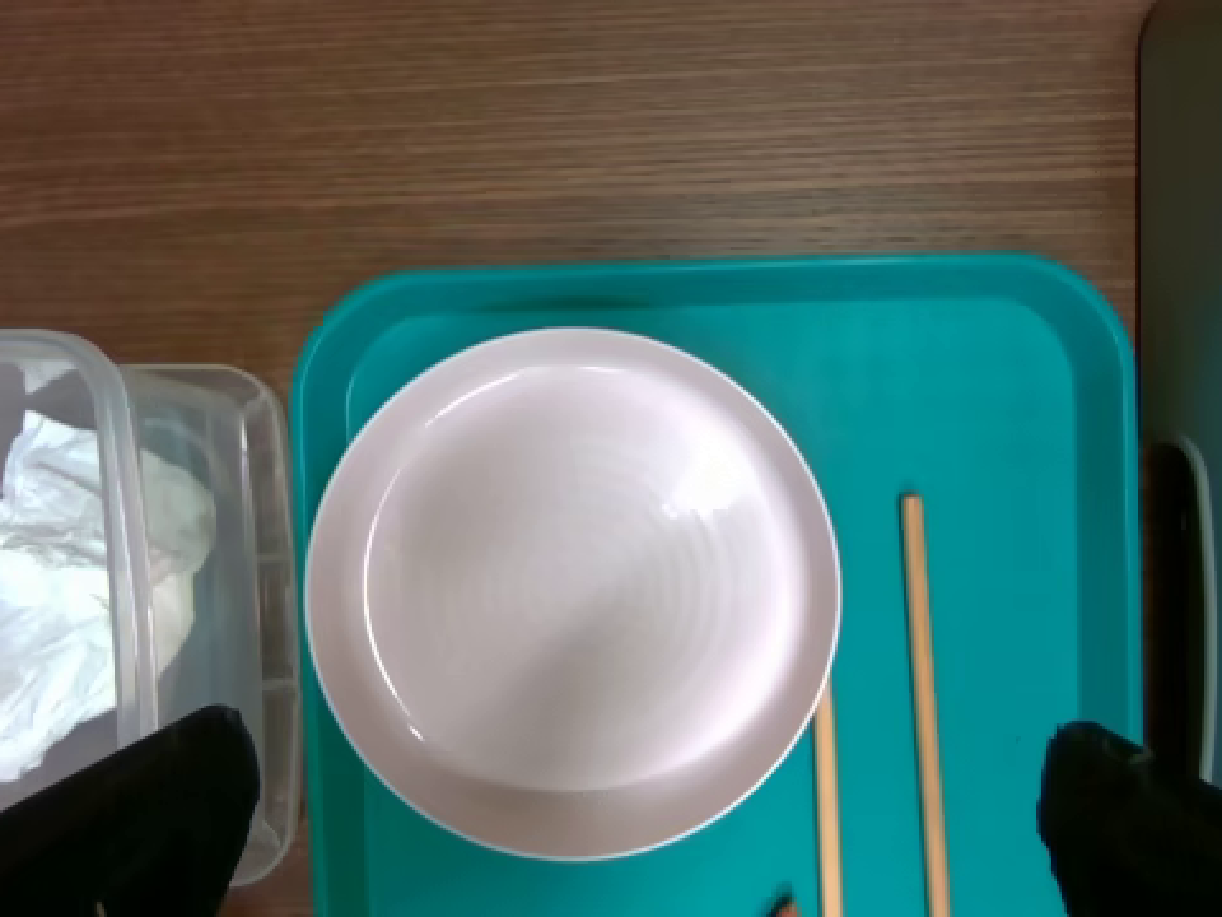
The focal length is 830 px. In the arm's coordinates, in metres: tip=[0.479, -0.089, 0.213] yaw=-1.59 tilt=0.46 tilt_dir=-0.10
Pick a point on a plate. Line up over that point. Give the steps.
Plate: at (574, 584)
Where the gripper would land: (627, 551)
Gap right in the picture ≈ -0.020 m
Gap up in the picture ≈ -0.012 m
Picture right, in the arm's axes = (cos(yaw), sin(yaw)) = (cos(-1.59), sin(-1.59)) = (-0.019, -1.000)
Picture up, in the arm's axes = (-sin(yaw), cos(yaw)) = (1.000, -0.019)
Move = gap right × picture right + gap up × picture up = -0.020 × (-0.019, -1.000) + (-0.012) × (1.000, -0.019) = (-0.012, 0.020) m
Target = tip + move = (0.479, -0.089) + (-0.012, 0.020) = (0.467, -0.069) m
Distance to move = √((-0.012)² + 0.020²) = 0.023 m
Already lined up (within 0.02 m)? 0.023 ≥ 0.02, so no
